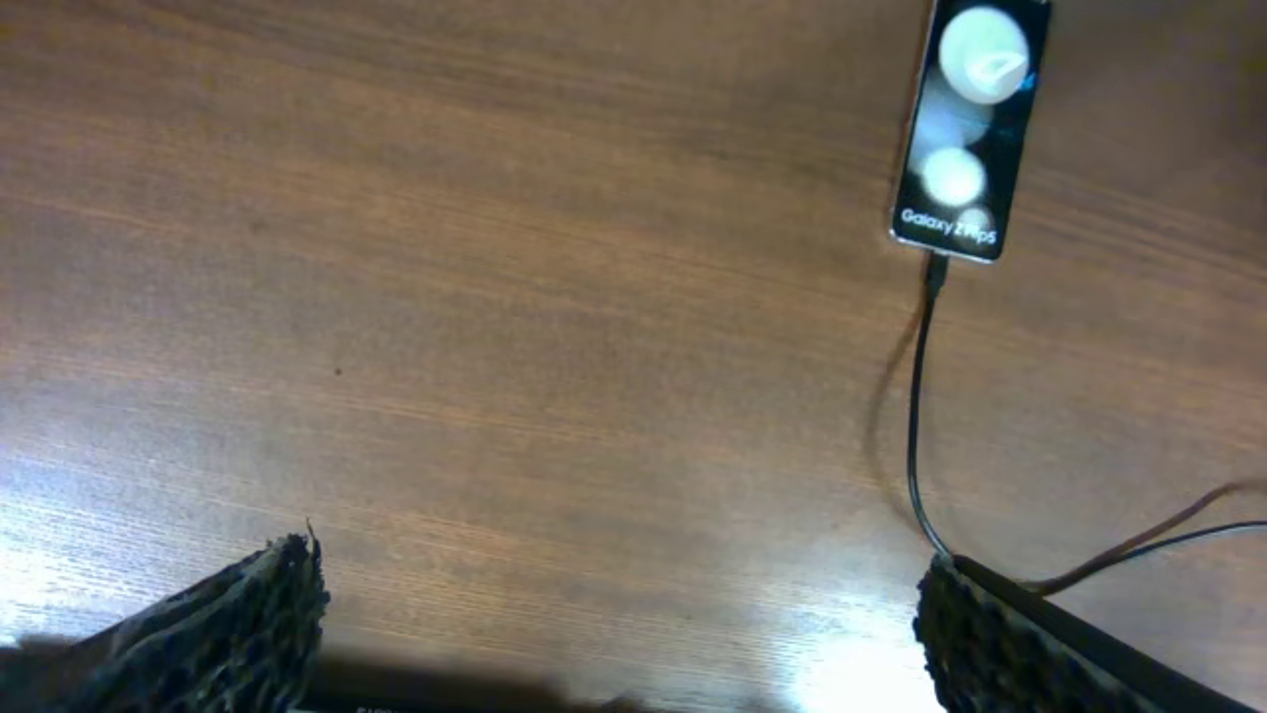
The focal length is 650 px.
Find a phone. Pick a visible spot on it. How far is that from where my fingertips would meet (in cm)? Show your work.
Where the fingertips would meet: pixel (628, 585), depth ~ 9.5 cm
Phone: pixel (986, 36), depth ~ 37.5 cm
Forward = object depth - fingertip depth = 37.5 - 9.5 = 28.0 cm
Right of the fingertips ~ 20.9 cm
Down from the fingertips ~ -22.3 cm
Distance = sqrt(forward**2 + right**2 + down**2) = sqrt(28.0**2 + 20.9**2 + (-22.3)**2) = 41.4 cm
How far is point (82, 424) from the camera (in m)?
0.318
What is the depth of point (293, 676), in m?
0.088
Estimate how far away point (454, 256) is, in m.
0.342
